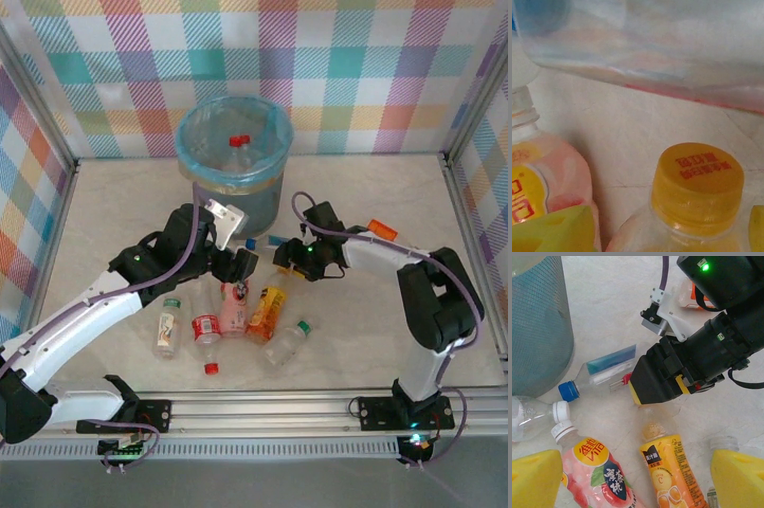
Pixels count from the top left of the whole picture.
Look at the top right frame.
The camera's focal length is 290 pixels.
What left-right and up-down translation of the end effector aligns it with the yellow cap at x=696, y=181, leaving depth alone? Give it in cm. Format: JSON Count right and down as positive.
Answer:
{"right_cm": 0.7, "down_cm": -1.6}
